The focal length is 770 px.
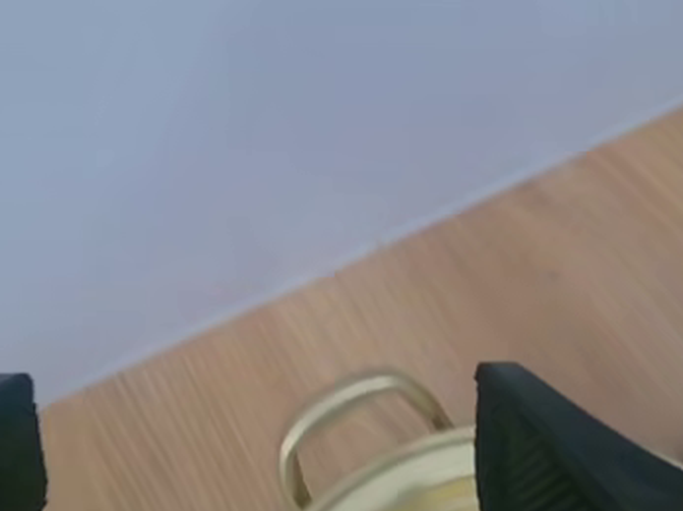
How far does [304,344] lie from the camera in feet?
1.131

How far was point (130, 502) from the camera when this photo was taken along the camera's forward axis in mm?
316

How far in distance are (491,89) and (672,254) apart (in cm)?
11.3

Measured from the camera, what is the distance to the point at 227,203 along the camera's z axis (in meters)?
0.299

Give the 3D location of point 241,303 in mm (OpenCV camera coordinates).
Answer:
(-46, 22, 354)

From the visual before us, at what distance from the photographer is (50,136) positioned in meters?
0.240

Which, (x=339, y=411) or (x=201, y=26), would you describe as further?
(x=339, y=411)

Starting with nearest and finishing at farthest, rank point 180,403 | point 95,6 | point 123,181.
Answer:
point 95,6
point 123,181
point 180,403

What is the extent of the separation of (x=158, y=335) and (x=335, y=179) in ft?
0.356

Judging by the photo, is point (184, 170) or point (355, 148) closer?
point (184, 170)

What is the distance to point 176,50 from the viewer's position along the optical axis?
0.773 ft

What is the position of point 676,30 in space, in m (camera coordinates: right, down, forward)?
(0.149, -0.101, 0.337)

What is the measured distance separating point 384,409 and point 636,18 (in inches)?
7.73

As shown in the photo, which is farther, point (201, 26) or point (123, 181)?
point (123, 181)

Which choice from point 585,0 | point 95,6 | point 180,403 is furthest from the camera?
point 180,403

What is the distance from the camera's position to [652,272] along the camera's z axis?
13.23 inches

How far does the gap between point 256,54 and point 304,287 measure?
138mm

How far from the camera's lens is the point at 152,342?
349mm

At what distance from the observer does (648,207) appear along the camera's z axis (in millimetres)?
355

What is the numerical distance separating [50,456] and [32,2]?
0.208m

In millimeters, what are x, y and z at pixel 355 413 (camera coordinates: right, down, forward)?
(6, 66, 323)

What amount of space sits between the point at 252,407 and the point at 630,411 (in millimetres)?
156

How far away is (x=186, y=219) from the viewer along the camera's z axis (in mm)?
297
